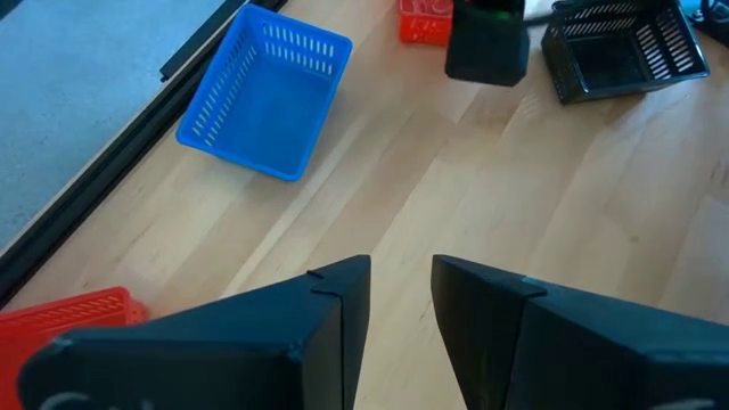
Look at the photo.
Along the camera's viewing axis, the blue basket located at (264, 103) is 15.5 in out.
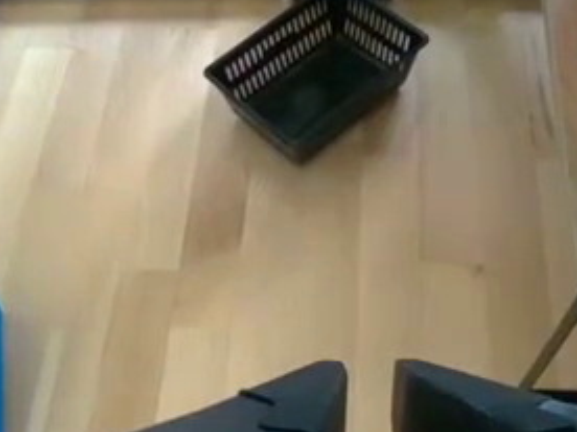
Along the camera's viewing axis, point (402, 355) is 19.5 in out.
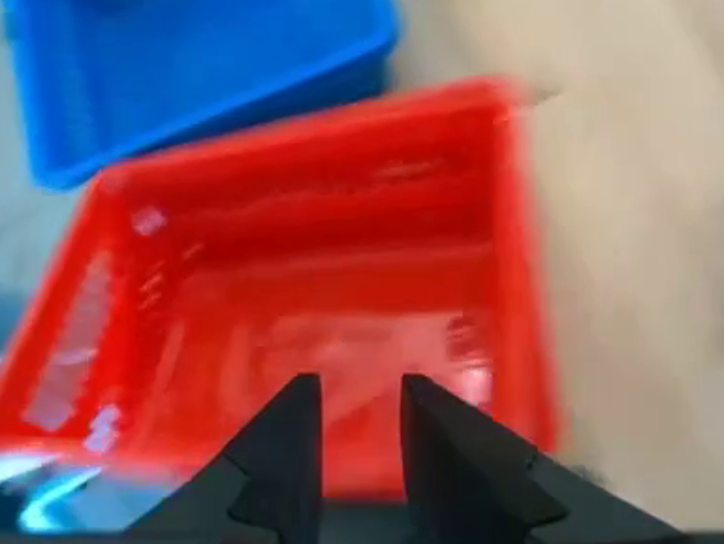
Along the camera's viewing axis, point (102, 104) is 11.0 in out.
